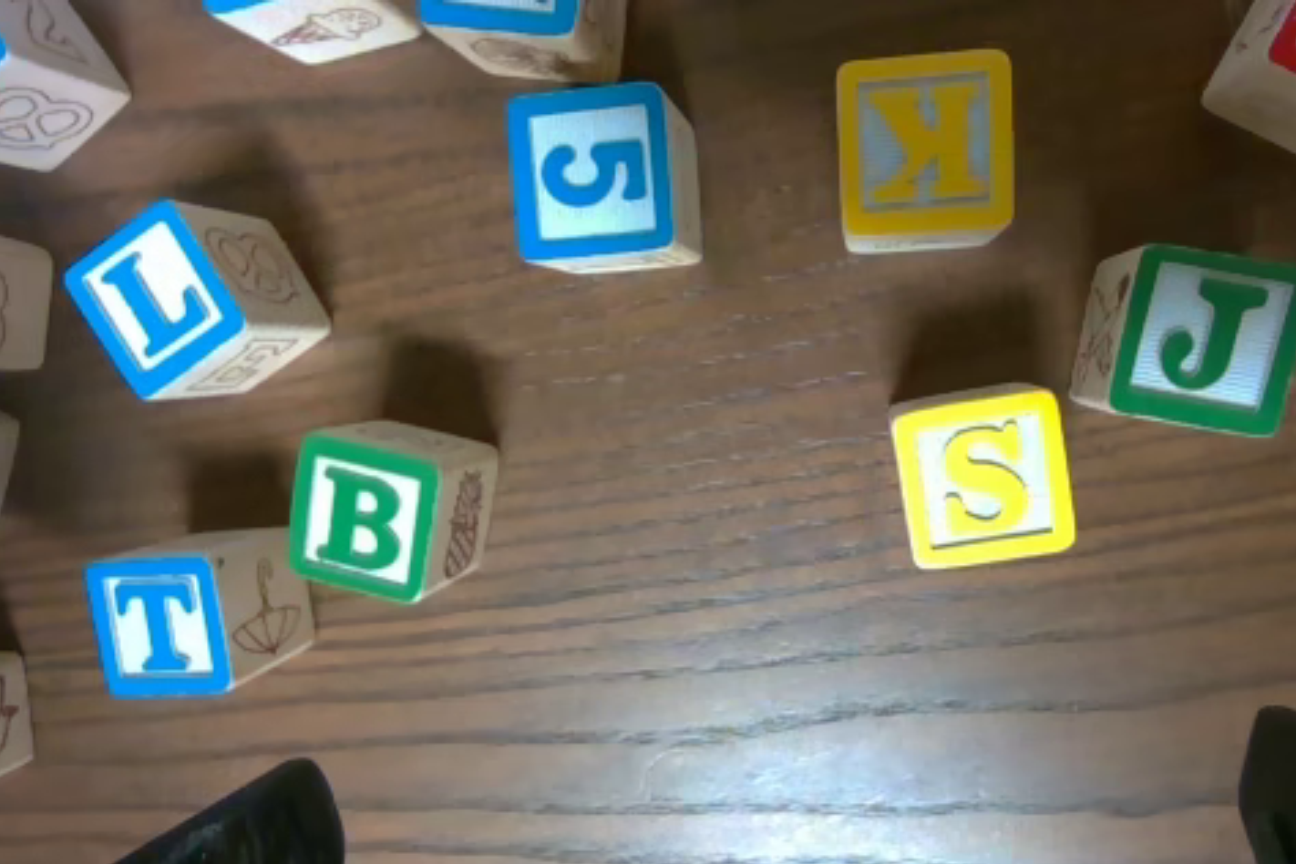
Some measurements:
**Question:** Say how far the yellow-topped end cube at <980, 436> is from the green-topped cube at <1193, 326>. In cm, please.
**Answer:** 4.1 cm

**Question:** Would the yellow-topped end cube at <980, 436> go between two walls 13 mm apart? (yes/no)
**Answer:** no

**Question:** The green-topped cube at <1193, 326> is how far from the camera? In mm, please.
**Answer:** 154 mm

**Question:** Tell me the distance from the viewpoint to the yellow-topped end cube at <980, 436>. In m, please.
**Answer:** 0.161 m

